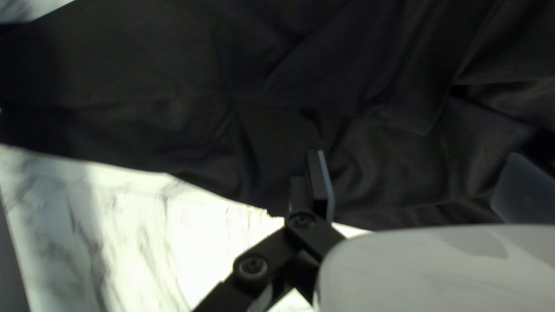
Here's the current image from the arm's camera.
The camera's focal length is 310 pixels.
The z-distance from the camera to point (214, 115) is 296 millimetres.
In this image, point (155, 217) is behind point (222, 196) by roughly 60 millimetres.
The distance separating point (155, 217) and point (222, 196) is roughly 113 millimetres.
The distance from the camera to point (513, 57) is 179 millimetres.
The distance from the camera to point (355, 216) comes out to 262 millimetres.
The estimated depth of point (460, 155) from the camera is 203 millimetres.
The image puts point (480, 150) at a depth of 195 millimetres.
